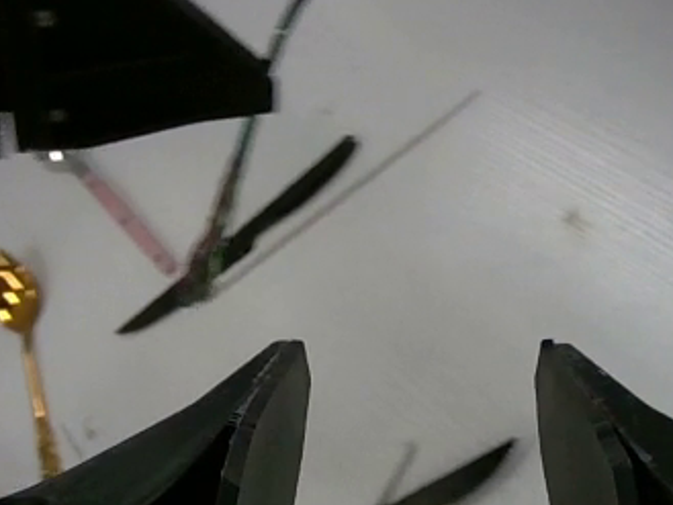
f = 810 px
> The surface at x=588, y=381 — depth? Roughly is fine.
0.11 meters
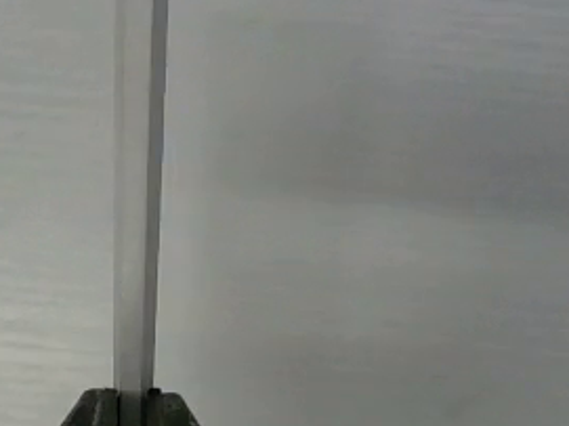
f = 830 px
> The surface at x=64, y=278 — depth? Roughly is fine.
0.20 meters
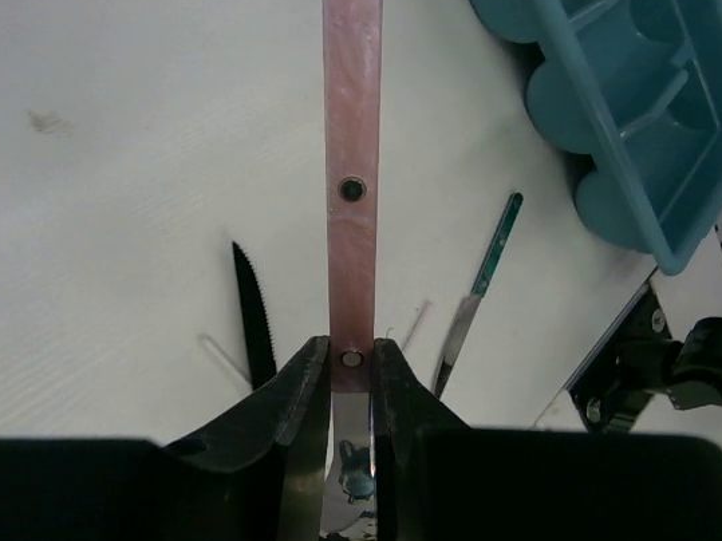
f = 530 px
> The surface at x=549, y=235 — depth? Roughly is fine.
0.55 meters
